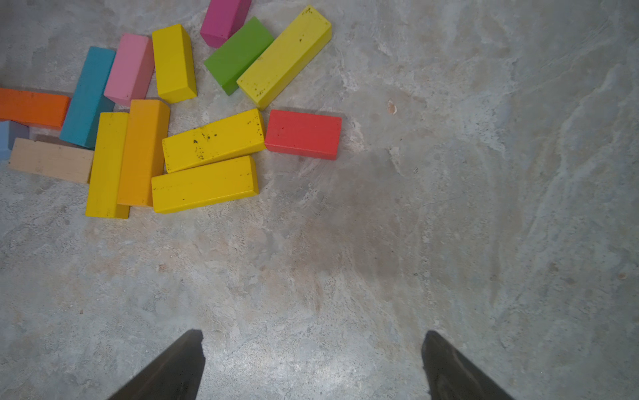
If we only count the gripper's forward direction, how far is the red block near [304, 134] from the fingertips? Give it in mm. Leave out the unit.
129
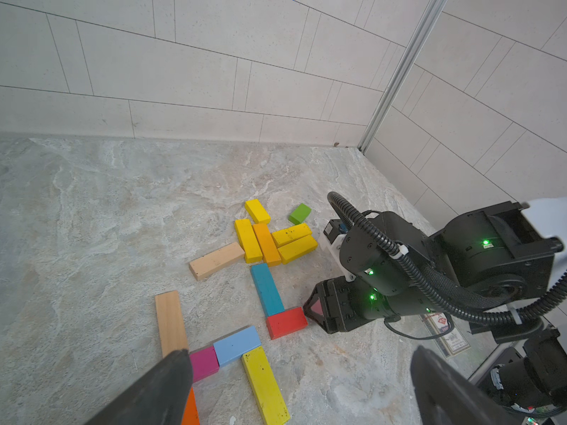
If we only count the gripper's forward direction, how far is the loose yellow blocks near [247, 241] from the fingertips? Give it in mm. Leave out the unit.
321
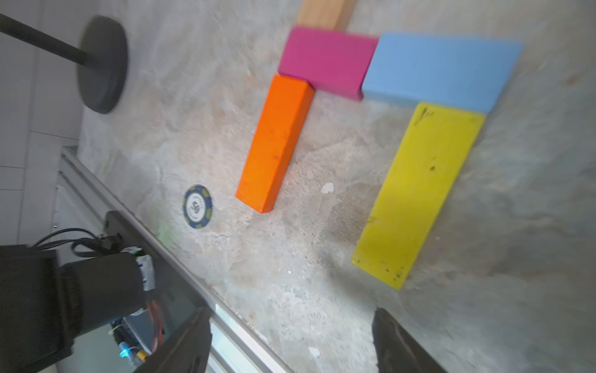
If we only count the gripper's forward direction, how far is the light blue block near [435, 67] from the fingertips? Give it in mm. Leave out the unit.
56
